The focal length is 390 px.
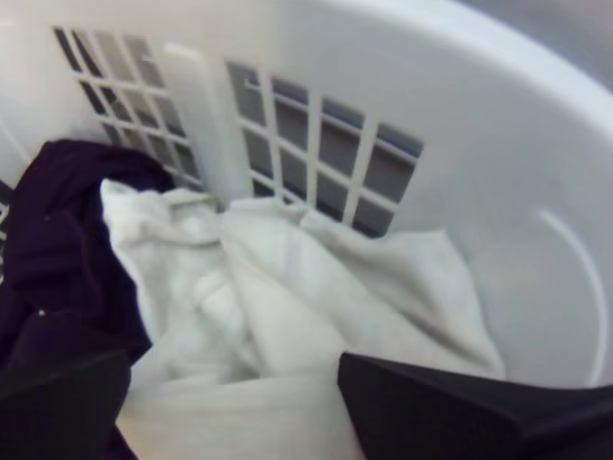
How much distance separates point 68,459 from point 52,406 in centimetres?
1.5

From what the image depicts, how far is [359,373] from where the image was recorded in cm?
9.8

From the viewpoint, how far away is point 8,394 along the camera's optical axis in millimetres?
45

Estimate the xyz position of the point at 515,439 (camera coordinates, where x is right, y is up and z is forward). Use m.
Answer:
(0.033, -0.030, 0.046)

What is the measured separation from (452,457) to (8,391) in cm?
7.8

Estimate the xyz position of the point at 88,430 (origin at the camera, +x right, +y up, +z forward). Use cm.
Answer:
(-5.0, -4.7, 7.1)

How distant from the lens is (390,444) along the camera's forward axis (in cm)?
8.1

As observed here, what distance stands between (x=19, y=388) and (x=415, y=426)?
0.077 m

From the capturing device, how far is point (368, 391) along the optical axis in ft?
0.306

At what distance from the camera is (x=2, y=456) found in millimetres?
40

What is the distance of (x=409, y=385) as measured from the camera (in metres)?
0.076

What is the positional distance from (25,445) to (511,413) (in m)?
0.082

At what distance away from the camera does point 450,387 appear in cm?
6.7

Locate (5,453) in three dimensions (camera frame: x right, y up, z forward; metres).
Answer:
(-0.048, -0.037, 0.041)

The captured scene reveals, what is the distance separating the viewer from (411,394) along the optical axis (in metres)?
0.076

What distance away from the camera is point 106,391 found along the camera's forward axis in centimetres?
8.3
